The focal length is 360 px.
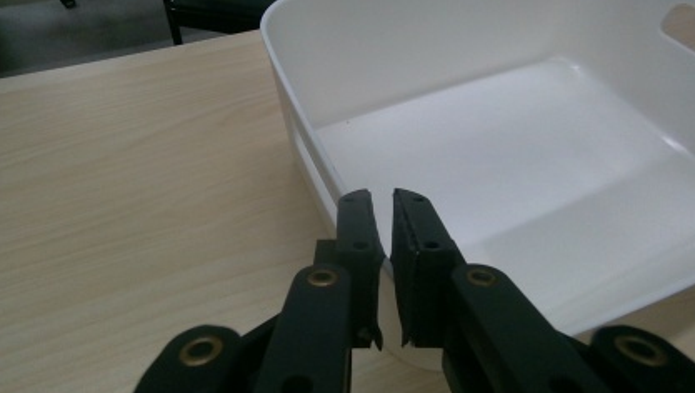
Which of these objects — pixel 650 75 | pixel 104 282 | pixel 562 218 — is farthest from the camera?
pixel 650 75

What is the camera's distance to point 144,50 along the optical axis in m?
1.40

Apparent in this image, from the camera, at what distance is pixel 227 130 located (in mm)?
265

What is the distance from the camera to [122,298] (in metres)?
0.20

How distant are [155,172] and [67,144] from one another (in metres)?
0.07

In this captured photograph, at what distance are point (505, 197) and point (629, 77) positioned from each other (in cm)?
15.5

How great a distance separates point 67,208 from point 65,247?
0.092ft

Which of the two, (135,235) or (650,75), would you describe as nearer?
(135,235)

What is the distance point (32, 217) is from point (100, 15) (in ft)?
5.75

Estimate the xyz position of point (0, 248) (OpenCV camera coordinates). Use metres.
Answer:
(-0.202, 0.031, 0.209)

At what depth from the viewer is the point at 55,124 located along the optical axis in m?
0.27

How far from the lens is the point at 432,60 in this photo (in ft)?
0.88

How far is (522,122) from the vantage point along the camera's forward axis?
27.2 centimetres

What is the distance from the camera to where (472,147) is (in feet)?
0.84

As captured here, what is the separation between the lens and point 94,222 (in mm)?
220

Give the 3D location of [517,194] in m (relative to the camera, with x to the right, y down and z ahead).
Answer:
(0.111, -0.002, 0.236)

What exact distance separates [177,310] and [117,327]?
3.0 centimetres

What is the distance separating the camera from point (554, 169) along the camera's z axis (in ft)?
0.81

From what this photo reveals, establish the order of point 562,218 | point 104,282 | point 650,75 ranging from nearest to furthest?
point 104,282 → point 562,218 → point 650,75

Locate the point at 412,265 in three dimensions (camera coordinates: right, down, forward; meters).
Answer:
(0.014, 0.015, 0.079)

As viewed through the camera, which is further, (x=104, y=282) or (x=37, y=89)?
(x=37, y=89)

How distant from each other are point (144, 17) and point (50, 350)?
175.1cm

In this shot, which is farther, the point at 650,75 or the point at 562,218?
the point at 650,75
